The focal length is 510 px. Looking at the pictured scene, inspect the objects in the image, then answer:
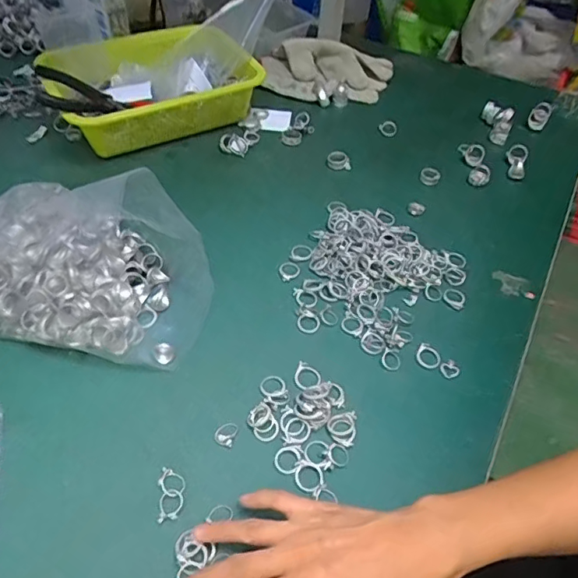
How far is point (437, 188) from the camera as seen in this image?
2.169 ft

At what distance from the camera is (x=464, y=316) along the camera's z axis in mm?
513

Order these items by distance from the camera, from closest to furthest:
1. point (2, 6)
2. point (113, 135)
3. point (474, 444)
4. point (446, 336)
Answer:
point (474, 444), point (446, 336), point (113, 135), point (2, 6)

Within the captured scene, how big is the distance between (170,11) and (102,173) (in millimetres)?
328

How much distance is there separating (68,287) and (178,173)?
248 mm

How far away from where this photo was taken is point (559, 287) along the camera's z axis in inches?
60.55

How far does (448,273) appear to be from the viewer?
0.548 m

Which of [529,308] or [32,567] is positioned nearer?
[32,567]

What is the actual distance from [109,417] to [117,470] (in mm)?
48

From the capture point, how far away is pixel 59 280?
47.1 cm

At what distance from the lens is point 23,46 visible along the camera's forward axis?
847mm

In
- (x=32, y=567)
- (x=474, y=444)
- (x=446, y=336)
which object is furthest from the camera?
(x=446, y=336)

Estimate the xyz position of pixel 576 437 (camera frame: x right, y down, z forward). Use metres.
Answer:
(0.690, 0.356, 1.226)

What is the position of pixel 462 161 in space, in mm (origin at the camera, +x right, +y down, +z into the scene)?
(235, -172, 691)

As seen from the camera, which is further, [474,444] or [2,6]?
[2,6]

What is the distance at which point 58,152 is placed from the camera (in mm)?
674

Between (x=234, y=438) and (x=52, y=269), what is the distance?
23.1 cm

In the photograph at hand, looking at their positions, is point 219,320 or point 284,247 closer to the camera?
point 219,320

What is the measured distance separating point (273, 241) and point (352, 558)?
366 millimetres

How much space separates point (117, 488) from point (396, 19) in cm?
183.8

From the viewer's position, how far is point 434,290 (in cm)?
53.1

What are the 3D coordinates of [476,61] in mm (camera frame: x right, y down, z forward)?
(594, -723, 1621)

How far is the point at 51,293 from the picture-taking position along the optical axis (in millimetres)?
463
